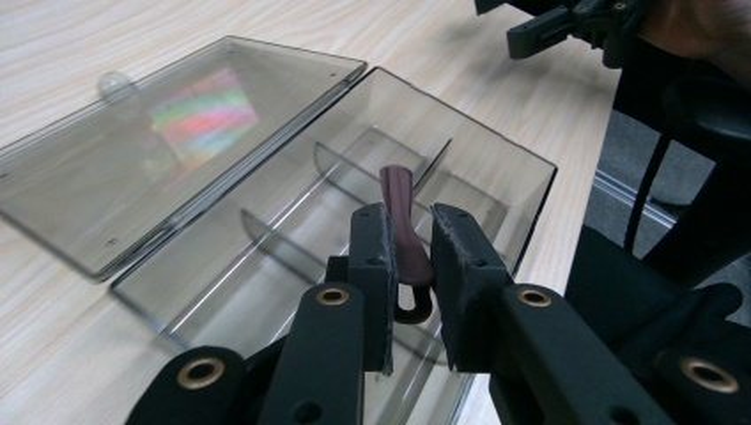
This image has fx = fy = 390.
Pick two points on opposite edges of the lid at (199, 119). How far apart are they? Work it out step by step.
Physical size ≈ 21.0 cm
Opposite edges: (27, 232), (304, 52)
Size in the image = √((304 − 27)² + (232 − 52)²) = 330 px
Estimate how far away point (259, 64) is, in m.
0.28
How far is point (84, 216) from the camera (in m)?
0.19
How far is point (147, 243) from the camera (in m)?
0.14
